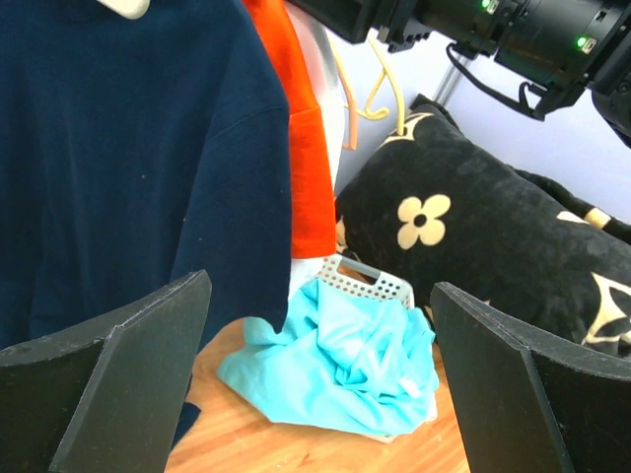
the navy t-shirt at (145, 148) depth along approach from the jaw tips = 164 mm.
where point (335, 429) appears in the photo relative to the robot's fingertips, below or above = Below.
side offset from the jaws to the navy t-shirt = 142 mm to the left.
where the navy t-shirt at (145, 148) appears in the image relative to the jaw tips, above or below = Above.
